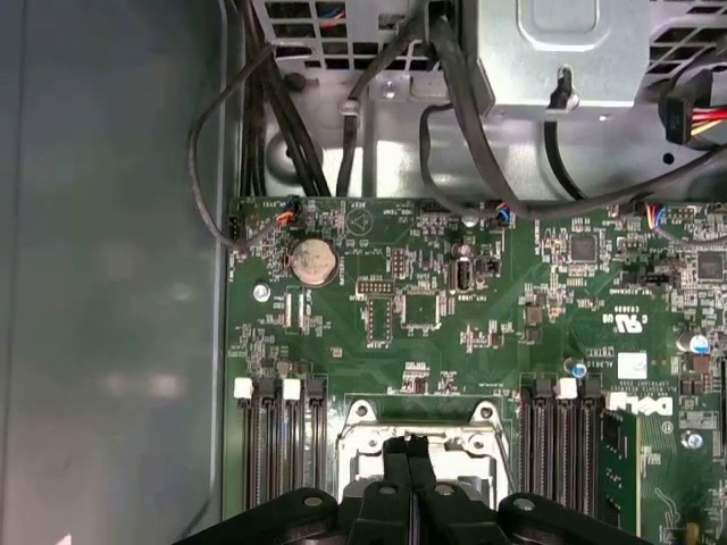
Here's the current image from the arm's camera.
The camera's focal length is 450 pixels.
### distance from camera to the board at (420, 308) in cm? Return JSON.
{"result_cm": 20.4}

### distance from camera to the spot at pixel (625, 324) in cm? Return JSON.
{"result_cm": 20.3}

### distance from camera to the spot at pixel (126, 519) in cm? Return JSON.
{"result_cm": 12.7}

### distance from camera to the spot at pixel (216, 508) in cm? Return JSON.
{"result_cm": 19.9}

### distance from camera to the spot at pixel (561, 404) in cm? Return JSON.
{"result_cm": 18.9}

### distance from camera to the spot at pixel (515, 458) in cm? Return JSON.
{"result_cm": 19.9}

